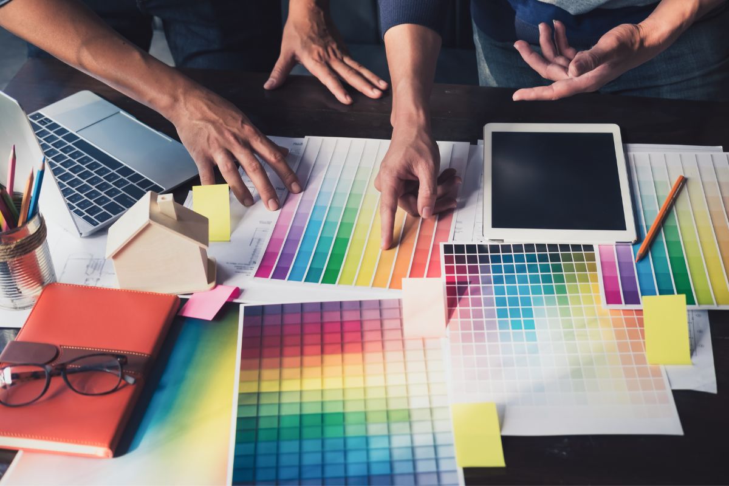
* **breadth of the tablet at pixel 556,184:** 175 millimeters
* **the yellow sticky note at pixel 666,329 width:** 43 millimeters
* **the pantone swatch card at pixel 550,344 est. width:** 200 millimeters
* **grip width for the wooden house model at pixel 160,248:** 119 millimeters
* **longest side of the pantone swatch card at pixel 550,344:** 307 millimeters
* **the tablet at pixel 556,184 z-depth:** 1141 millimeters
